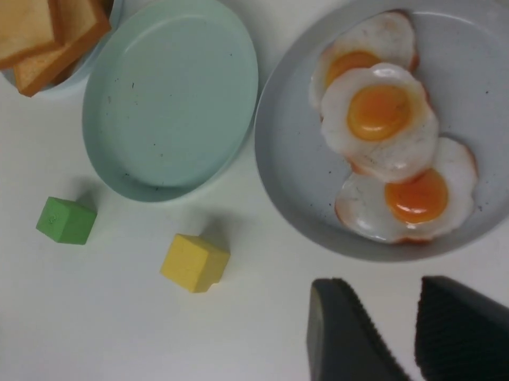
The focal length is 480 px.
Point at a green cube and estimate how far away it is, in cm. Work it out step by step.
Location: (68, 218)
Endpoints: (41, 212), (90, 232)
Size in the image = sqrt((90 - 41)^2 + (232 - 212)^2) = 53 px
Actual size ≈ 4.9 cm
Distance from the camera = focal length * actual size / size in the image = 480 * 4.9 / 53 = 44.4 cm
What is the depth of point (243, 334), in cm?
37.2
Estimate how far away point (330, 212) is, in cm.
34.7
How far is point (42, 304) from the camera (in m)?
0.493
